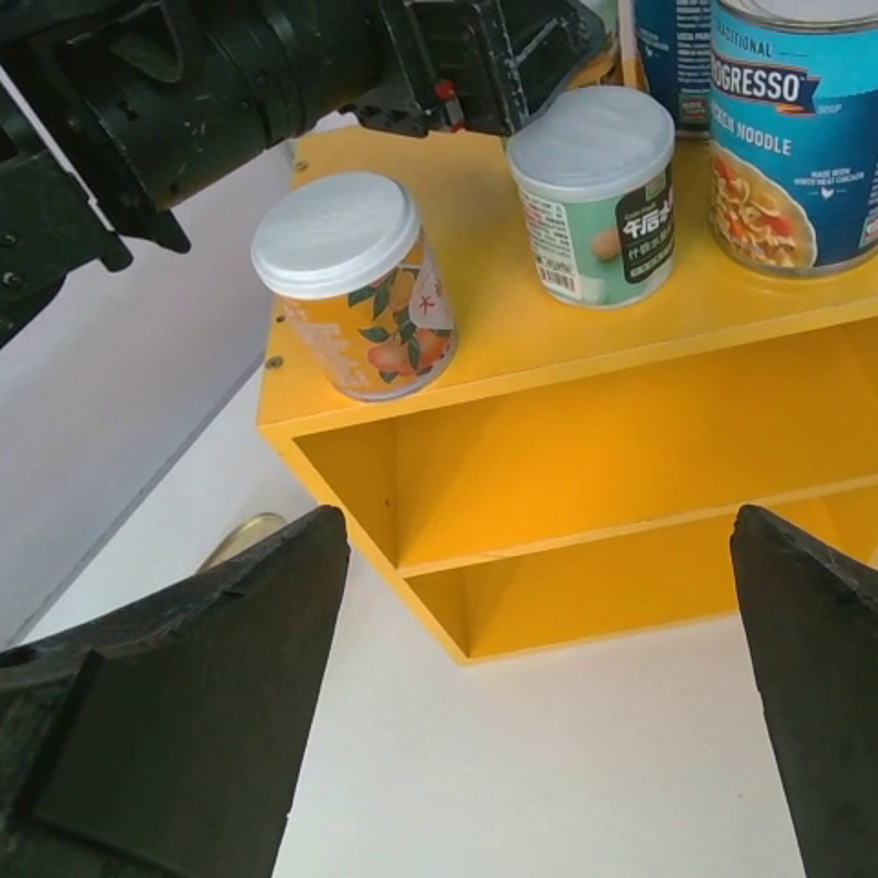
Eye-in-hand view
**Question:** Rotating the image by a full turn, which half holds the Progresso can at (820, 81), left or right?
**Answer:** right

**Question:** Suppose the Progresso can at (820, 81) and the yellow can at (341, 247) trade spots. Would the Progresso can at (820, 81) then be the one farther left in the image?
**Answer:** yes

